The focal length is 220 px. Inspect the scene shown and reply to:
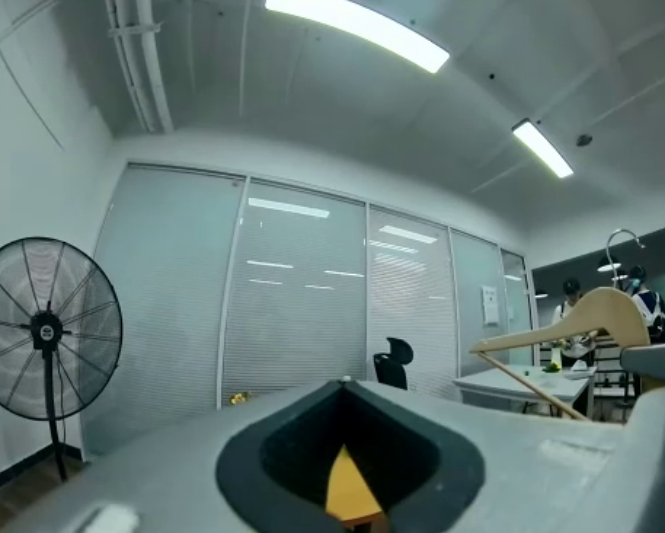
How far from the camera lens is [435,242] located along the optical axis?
86.33 inches

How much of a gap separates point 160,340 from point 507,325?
358.6 centimetres

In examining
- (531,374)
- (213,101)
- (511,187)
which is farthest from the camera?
(511,187)

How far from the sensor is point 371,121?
2.287 meters

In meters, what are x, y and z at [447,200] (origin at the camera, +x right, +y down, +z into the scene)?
(1.400, -0.820, 2.456)

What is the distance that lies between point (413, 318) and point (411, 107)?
2.245m

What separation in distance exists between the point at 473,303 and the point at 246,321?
2.290m

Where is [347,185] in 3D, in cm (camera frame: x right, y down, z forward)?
(13.3, -75.7, 199.2)

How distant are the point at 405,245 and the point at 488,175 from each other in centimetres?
225.1

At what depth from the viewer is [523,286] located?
274.7 cm

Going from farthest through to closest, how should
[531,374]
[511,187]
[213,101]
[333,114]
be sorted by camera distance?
[511,187] → [333,114] → [213,101] → [531,374]

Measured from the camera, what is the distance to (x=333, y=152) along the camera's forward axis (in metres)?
2.037

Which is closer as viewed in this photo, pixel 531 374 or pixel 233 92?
pixel 531 374

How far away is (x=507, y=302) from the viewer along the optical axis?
2.443 m

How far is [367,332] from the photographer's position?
1671 millimetres

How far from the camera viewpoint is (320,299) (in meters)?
1.629

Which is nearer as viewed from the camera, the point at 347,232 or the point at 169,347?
the point at 169,347

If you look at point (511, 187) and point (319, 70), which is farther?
point (511, 187)

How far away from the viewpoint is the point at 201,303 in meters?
1.351

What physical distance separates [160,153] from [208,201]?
2.234ft

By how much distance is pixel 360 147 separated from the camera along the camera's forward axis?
85.13 inches

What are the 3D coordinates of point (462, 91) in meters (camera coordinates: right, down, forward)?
(1.333, -1.851, 1.749)

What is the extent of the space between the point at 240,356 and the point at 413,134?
2.956 metres
